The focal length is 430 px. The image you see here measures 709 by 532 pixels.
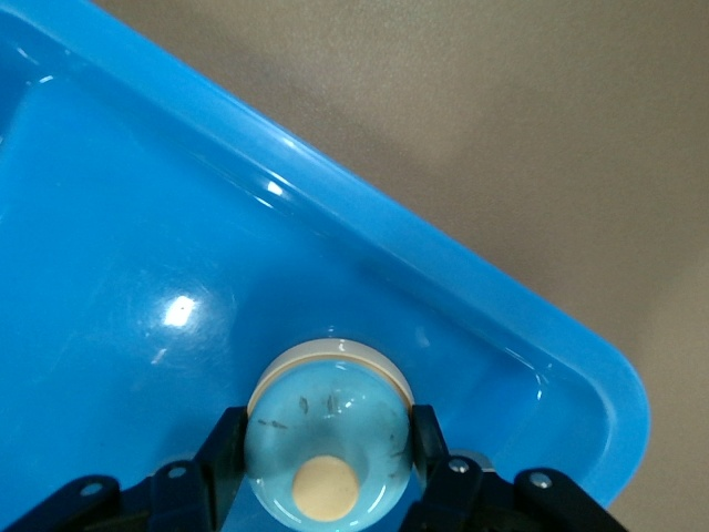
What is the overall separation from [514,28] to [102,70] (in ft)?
0.430

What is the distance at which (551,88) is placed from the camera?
5.87 inches

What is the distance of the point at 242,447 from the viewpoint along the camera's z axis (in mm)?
147

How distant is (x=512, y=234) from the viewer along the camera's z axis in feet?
0.521

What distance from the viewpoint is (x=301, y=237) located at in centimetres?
15.5

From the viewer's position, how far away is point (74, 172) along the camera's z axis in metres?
0.149

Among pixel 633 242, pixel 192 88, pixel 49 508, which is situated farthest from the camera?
pixel 633 242

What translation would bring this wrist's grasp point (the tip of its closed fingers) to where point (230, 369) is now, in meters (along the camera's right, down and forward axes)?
(-0.038, -0.021, 0.001)

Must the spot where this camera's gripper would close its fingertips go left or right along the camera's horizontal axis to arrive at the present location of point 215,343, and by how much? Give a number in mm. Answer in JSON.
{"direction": "left", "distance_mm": 43}

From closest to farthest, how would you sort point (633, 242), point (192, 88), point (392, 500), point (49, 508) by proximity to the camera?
point (49, 508)
point (192, 88)
point (392, 500)
point (633, 242)

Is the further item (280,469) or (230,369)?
(230,369)

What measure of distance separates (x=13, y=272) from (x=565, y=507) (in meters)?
0.189

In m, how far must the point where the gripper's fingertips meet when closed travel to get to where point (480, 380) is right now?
0.061

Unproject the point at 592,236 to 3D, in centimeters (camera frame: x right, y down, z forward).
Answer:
(8.8, -1.2, 15.9)

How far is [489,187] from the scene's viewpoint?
156 millimetres

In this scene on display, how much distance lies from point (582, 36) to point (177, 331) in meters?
0.179

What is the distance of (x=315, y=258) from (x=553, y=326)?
0.083m

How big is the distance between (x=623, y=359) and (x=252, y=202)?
134mm

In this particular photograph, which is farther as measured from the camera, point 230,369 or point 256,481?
point 230,369

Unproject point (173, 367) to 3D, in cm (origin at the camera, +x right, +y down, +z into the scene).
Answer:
(-7.0, 3.8, 16.4)

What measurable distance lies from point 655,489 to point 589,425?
7.0 cm

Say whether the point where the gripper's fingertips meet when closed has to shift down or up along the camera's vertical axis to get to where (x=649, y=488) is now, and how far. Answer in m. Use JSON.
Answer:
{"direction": "down", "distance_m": 0.034}

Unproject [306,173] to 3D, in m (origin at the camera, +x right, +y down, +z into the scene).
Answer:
(-0.014, -0.027, 0.123)

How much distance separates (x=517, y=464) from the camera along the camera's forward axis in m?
0.166

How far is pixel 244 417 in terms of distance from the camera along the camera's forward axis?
0.486 ft

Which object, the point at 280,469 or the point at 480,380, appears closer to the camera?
the point at 280,469

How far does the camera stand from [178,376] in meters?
0.165
